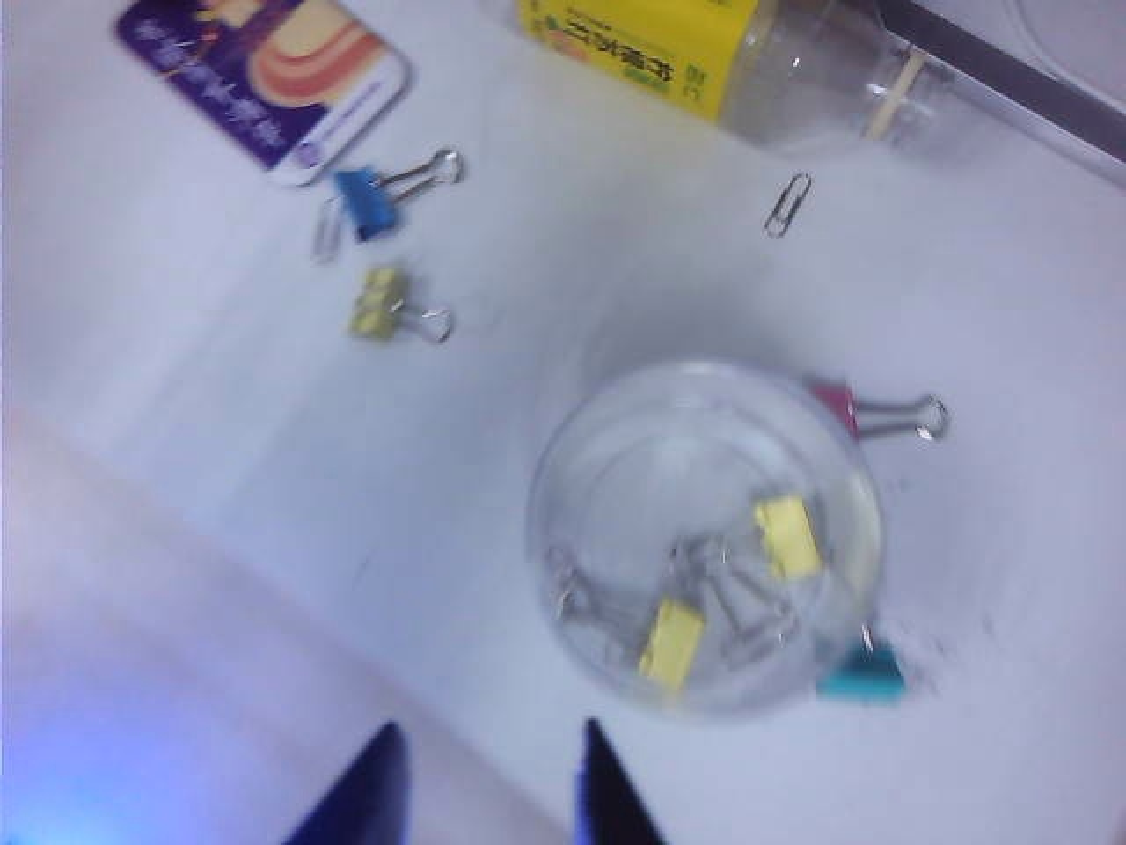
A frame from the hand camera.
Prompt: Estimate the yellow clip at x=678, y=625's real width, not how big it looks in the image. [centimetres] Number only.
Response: 1.6

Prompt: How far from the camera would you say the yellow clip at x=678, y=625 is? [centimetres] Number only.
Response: 27.4

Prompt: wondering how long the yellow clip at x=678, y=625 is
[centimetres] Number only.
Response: 2.8

